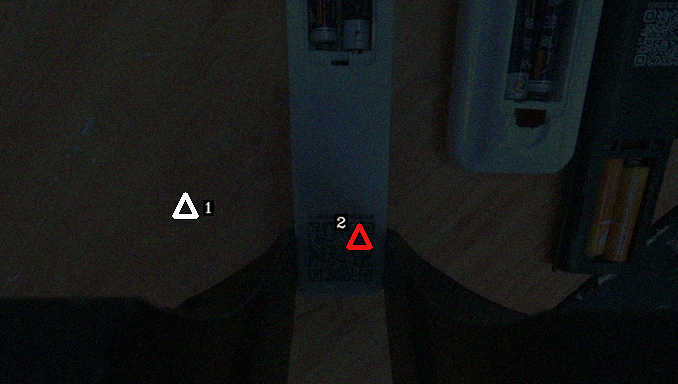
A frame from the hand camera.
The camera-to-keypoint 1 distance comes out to 14.7 cm.
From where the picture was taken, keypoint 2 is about 13.1 cm away.
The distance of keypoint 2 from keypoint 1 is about 7.6 cm.
